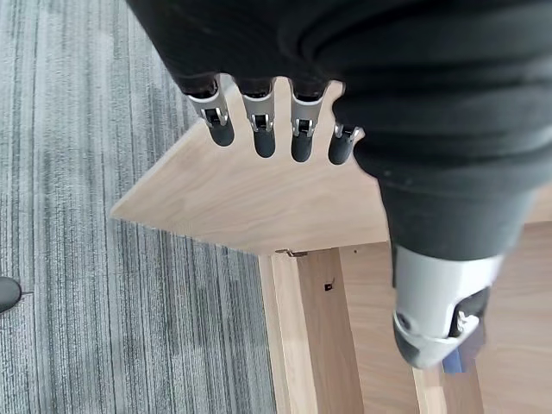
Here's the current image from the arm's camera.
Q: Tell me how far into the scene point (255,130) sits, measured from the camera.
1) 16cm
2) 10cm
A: 1)
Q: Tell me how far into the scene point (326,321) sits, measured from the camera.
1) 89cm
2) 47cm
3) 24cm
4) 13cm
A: 1)
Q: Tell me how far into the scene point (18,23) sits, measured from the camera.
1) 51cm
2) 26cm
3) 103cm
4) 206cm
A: 1)
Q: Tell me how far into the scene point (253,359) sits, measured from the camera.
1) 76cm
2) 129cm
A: 1)
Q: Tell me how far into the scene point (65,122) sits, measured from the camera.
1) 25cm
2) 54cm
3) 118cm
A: 2)
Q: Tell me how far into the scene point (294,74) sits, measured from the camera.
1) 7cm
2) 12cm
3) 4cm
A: 1)
